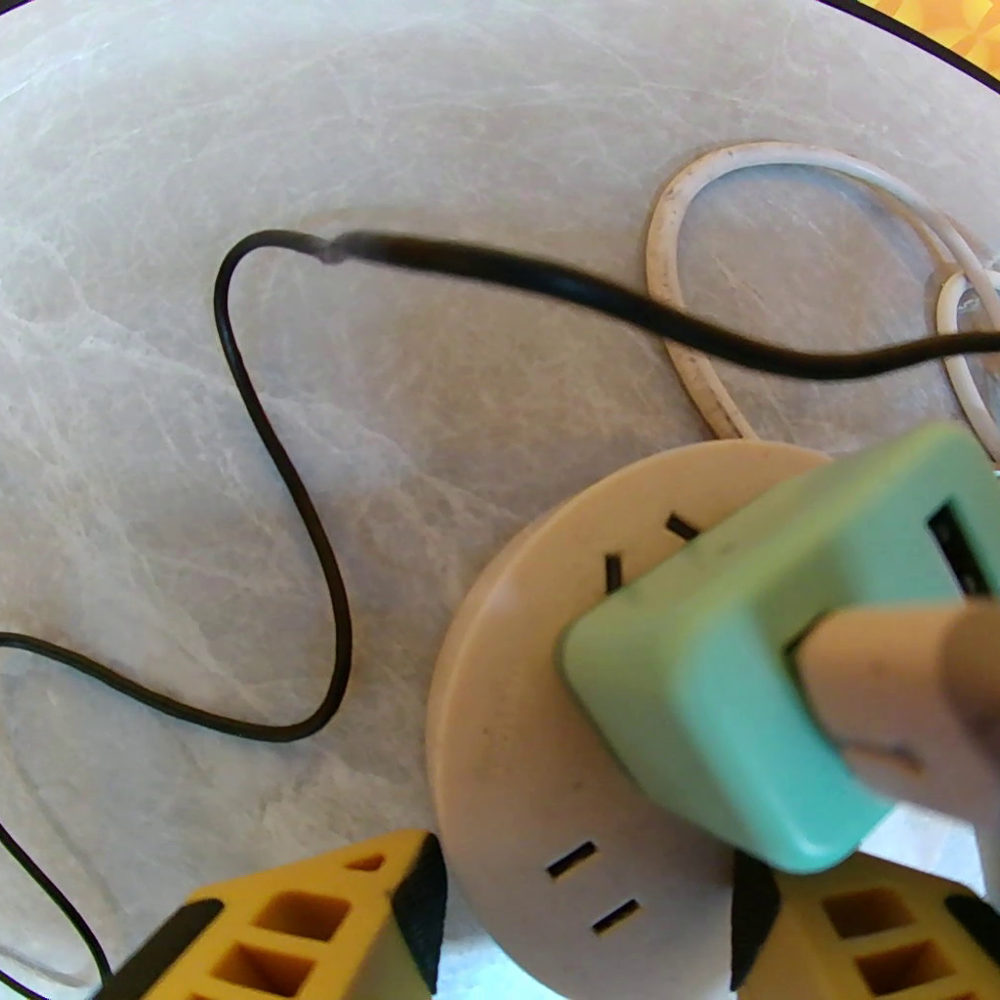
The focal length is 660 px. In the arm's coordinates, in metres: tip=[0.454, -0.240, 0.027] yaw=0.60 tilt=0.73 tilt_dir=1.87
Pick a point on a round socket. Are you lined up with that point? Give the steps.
Round socket: pixel (518, 685)
Where the gripper would land if lowered straight down: (532, 825)
Error right in the image ≈ -0.005 m
Error up in the image ≈ 0.023 m
Image right, in the arm's axes = (cos(yaw), sin(yaw)) = (cos(0.60), sin(0.60)) = (0.825, 0.565)
Image up, in the arm's axes = (-sin(yaw), cos(yaw)) = (-0.565, 0.825)
Move = error right · image right + error up · image up = -0.005 · (0.825, 0.565) + 0.023 · (-0.565, 0.825) = (-0.017, 0.016) m
Target = tip + move = (0.454, -0.240) + (-0.017, 0.016) = (0.437, -0.224) m
Length of the move = √((-0.017)² + 0.016²) = 0.023 m
Lined up (within 0.02 m)? 0.023 ≥ 0.02, so no
